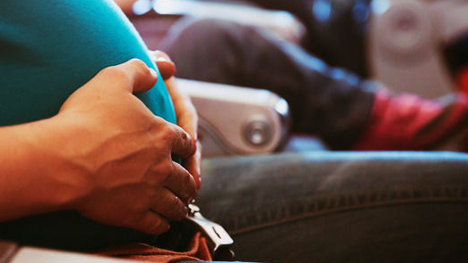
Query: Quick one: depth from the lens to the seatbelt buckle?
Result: 0.57 meters.
